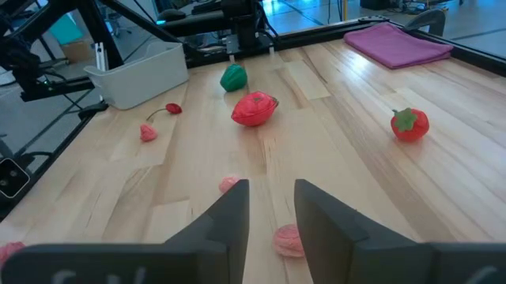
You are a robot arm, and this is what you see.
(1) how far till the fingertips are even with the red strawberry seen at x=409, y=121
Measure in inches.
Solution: 7.2 in
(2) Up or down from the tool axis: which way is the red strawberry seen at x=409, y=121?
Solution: down
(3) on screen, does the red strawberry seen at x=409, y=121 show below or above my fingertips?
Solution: above
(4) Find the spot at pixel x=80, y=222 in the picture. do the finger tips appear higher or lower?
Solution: higher
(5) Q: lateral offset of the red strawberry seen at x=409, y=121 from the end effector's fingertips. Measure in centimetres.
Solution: right 16.9 cm
